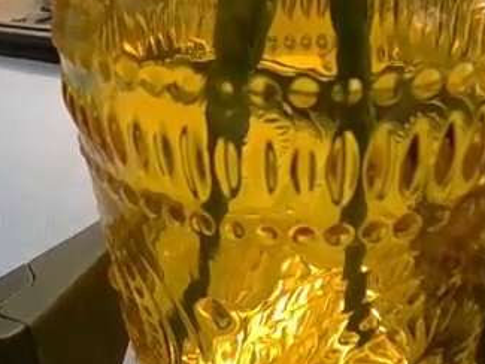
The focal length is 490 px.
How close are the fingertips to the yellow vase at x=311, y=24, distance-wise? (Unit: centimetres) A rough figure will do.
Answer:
6
